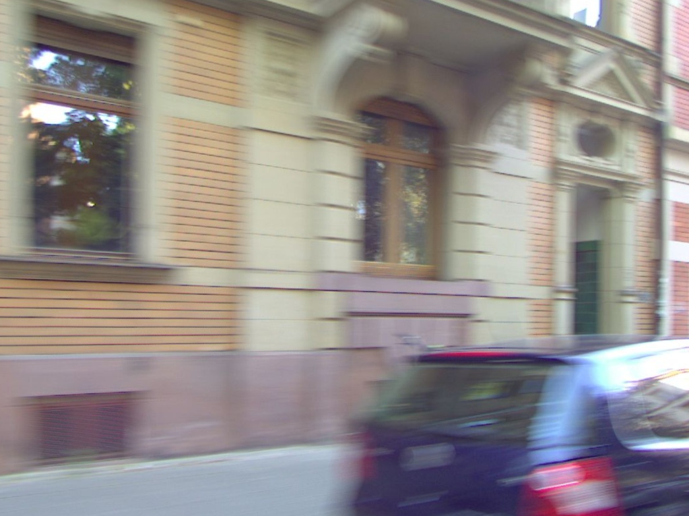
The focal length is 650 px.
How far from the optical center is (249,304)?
6327 millimetres

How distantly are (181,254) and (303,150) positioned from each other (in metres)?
1.73

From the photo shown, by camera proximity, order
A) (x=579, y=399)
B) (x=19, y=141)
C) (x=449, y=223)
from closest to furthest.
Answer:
(x=579, y=399), (x=19, y=141), (x=449, y=223)

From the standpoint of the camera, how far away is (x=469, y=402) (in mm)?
3339

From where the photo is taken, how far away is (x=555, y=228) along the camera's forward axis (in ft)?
31.0

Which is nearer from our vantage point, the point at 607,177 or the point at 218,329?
the point at 218,329

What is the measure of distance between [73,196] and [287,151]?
5730 millimetres

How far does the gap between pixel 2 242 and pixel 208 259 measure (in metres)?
1.87

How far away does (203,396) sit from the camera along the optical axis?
6009mm

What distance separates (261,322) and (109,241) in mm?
1705

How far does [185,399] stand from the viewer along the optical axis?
19.3 ft

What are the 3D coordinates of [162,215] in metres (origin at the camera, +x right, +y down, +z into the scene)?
(-1.69, -0.38, 5.90)

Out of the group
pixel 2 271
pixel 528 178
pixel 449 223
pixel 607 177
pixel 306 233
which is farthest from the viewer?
pixel 607 177

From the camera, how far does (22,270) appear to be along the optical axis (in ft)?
16.9

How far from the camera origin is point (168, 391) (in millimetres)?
5793

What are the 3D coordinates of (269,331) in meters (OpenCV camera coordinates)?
(-0.76, 0.71, 6.46)

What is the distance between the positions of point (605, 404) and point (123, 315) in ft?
13.8

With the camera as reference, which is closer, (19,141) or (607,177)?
(19,141)

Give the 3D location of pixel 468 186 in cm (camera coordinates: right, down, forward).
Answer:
(148, -83, 826)

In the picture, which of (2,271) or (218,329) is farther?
(218,329)

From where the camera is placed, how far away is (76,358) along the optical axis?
5.31m

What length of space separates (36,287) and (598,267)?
828 centimetres

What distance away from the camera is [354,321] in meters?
7.03
